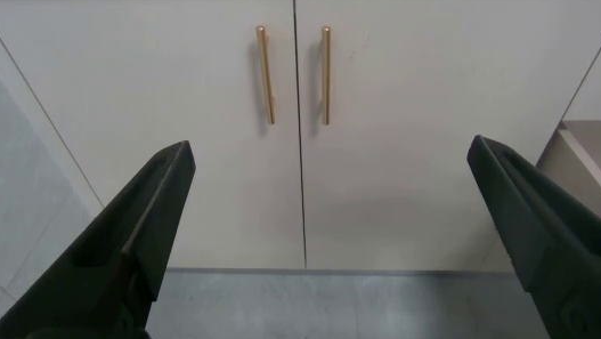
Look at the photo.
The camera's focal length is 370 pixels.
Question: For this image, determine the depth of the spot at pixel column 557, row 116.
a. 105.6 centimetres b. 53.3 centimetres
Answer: b

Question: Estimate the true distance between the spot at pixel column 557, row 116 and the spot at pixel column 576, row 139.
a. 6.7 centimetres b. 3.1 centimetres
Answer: a

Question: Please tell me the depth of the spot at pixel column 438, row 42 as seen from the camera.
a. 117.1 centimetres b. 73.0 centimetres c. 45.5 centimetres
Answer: c

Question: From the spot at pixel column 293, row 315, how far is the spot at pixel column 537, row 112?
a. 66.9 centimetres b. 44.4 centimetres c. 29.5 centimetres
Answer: a

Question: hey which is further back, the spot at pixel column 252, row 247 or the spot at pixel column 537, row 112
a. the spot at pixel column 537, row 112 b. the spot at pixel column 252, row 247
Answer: b

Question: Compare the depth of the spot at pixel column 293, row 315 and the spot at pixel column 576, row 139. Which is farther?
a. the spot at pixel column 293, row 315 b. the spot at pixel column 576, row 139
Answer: a

